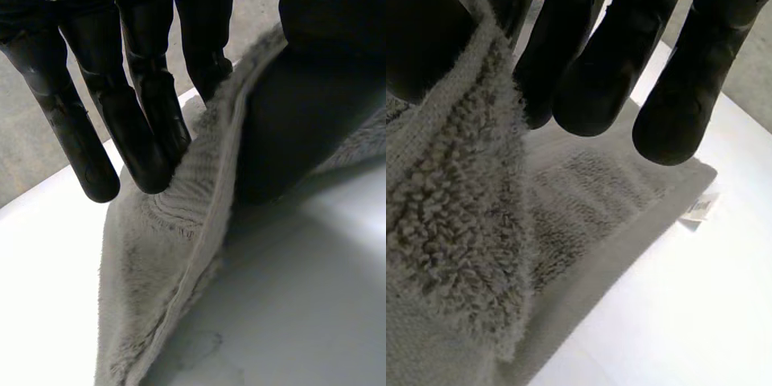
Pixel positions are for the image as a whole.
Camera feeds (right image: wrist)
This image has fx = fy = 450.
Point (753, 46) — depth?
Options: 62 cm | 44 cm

62 cm

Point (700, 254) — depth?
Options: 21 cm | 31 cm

31 cm

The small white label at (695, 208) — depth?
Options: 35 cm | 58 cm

35 cm

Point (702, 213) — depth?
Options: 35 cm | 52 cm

35 cm

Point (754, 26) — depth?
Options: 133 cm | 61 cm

61 cm

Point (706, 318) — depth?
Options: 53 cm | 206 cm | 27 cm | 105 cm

27 cm

